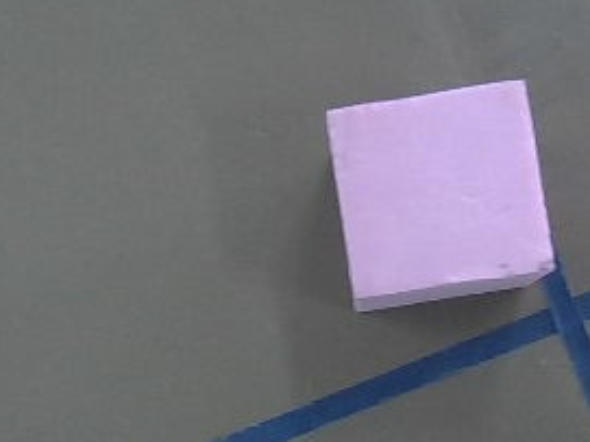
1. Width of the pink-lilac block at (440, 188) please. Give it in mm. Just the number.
63
